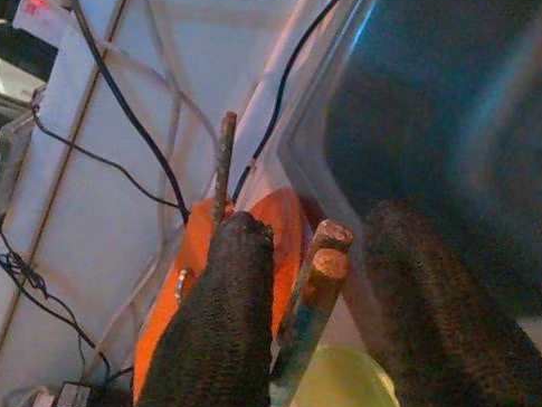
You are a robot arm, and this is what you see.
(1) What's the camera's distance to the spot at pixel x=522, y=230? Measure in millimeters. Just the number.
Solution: 360
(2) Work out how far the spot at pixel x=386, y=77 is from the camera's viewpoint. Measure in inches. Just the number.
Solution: 16.4
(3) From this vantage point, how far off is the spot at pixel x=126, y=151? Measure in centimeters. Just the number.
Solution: 50.3
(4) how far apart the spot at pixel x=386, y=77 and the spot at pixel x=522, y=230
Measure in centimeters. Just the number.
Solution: 18.0
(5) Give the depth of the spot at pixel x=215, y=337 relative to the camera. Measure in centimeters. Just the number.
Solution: 6.4
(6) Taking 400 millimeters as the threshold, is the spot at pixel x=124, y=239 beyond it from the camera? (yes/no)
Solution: Yes.
